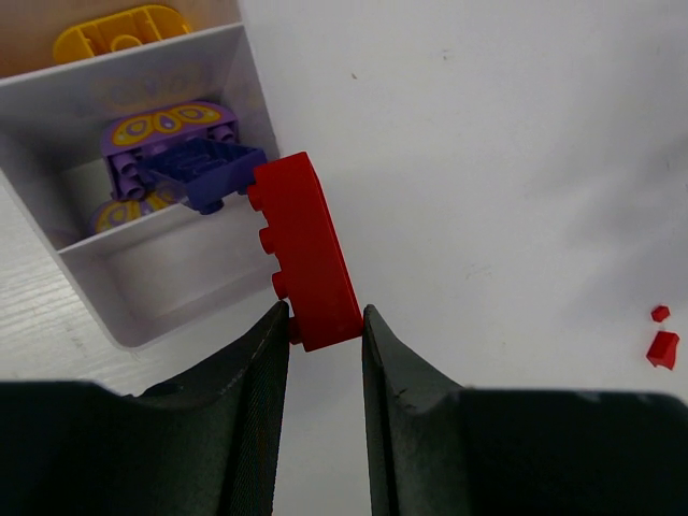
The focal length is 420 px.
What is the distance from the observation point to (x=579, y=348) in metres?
0.374

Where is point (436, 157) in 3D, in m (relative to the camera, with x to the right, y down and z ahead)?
(0.072, -0.078, 0.319)

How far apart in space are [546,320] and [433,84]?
0.217 meters

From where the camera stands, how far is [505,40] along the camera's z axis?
34.5 centimetres

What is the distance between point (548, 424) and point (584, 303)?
1.311 feet

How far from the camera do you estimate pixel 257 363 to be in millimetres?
91

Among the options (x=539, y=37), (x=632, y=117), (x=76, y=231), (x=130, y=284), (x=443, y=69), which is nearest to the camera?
(x=76, y=231)

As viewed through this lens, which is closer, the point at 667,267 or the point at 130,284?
the point at 130,284

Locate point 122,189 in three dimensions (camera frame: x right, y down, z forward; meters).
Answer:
(-0.101, -0.033, 0.192)

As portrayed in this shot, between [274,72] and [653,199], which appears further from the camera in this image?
[653,199]

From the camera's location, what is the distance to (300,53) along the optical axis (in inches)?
11.02

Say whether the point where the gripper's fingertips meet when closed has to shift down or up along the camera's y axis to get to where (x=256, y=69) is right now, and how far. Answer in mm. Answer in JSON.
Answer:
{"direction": "up", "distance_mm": 91}

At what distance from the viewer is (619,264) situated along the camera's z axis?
0.394 m

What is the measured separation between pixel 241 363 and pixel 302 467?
0.722 ft

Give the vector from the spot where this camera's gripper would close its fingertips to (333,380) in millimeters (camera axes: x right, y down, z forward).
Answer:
(0, 64, 137)

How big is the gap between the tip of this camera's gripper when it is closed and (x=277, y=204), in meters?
0.041

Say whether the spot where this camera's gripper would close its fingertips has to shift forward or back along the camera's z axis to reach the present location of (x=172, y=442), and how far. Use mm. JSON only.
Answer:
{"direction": "back", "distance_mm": 100}

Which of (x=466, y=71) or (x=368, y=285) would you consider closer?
(x=368, y=285)

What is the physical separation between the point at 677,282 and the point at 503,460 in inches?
20.38

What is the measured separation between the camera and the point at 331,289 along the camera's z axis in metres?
0.135

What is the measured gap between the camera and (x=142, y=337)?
0.194 meters

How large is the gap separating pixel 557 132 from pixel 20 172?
1.250 feet

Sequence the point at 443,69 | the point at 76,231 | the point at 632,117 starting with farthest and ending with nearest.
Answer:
the point at 632,117
the point at 443,69
the point at 76,231

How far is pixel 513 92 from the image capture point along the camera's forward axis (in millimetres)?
347

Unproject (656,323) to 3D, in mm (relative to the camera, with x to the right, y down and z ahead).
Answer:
(312, 62, 414)

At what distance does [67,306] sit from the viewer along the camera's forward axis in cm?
22.9

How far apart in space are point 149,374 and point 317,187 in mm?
174
